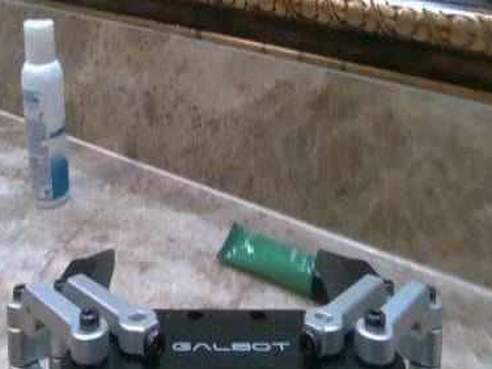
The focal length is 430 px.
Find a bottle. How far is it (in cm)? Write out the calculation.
Position in the image: (46, 113)
Opposite edges: (24, 112), (64, 110)
Apparent span = √((64 - 24)² + (112 - 110)²) = 40 px
True span ≈ 3.7 cm
Depth = focal length × true span / apparent span = 430 × 3.7 / 40 = 39.8 cm
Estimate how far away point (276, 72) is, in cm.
41.4
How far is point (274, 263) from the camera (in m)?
0.360
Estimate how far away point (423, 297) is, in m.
0.142
